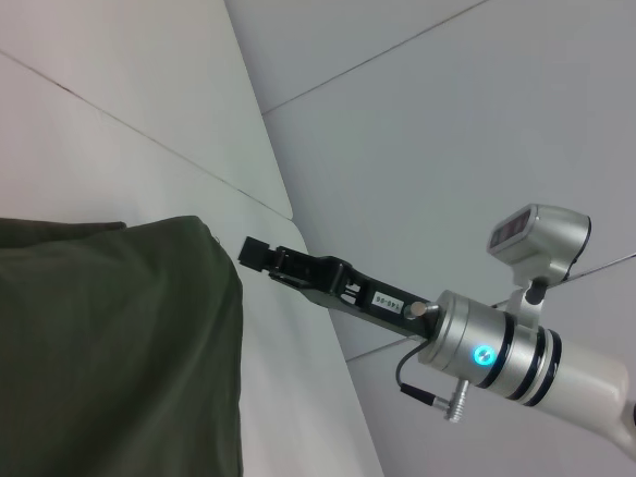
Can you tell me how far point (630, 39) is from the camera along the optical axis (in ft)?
2.644

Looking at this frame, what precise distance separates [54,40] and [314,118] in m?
0.487

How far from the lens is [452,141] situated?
861 mm

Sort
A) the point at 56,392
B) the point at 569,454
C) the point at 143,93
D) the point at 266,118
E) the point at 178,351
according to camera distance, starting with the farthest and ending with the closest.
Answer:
1. the point at 266,118
2. the point at 569,454
3. the point at 143,93
4. the point at 178,351
5. the point at 56,392

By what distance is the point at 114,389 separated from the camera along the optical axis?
0.917 feet

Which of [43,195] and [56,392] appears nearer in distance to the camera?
[56,392]

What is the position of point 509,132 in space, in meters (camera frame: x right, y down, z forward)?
(0.239, -0.133, 0.839)

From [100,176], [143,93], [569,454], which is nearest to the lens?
[100,176]

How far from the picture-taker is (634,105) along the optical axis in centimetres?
79.5

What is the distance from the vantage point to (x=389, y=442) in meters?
0.835

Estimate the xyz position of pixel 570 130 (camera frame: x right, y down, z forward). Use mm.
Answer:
(305, -131, 815)

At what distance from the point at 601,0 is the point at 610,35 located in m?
0.046

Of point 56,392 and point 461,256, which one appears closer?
point 56,392

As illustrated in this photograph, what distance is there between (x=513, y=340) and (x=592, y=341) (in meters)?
0.337

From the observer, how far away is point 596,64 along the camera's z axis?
0.815 meters

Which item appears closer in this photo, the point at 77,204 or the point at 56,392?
the point at 56,392

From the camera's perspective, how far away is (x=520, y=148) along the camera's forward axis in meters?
0.831

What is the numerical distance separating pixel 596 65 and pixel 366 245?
13.94 inches

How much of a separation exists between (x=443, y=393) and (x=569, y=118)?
14.52 inches

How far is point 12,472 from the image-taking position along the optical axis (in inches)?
8.82

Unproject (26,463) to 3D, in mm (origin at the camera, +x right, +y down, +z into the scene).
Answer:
(-101, 78, 230)

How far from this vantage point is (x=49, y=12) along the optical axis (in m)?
0.490

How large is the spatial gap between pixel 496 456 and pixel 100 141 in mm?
582
